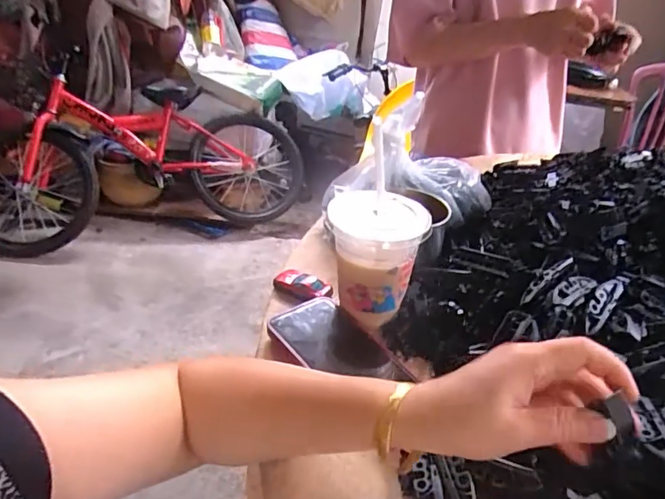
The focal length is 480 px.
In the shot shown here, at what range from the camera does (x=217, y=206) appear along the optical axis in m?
1.988

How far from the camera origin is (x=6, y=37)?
179.5cm

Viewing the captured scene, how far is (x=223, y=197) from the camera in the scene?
6.826 ft

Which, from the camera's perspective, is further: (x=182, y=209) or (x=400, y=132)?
(x=182, y=209)

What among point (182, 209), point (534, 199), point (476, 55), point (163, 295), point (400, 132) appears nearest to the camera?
point (534, 199)

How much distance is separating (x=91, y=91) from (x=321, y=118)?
89.6cm

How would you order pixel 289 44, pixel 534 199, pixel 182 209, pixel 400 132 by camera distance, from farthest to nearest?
pixel 289 44, pixel 182 209, pixel 400 132, pixel 534 199

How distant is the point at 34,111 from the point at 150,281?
0.697 m

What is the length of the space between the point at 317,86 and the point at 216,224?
0.761m

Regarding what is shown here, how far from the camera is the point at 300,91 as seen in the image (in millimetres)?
2213

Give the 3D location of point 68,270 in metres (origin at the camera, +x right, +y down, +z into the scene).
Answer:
(-0.869, 0.076, 1.698)

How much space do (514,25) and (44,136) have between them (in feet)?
5.230

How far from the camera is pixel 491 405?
24.6 centimetres

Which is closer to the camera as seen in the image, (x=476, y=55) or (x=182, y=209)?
(x=476, y=55)

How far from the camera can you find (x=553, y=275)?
0.433 metres

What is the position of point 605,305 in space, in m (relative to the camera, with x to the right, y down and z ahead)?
(0.245, 0.050, 0.402)

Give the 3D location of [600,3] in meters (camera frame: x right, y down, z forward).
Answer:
(0.565, -0.515, 0.988)

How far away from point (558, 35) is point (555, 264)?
495mm

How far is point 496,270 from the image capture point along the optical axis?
473mm

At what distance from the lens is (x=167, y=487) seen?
108.0 centimetres

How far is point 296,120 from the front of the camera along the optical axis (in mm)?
2301

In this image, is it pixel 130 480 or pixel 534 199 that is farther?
pixel 534 199
